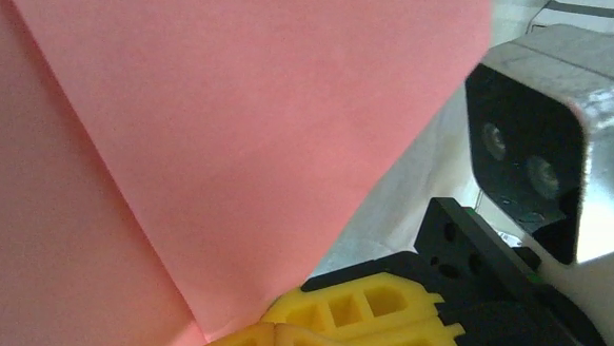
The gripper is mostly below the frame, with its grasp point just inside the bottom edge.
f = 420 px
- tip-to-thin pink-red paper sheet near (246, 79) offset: 0.5 centimeters left, 5.7 centimeters up and 1.1 centimeters forward
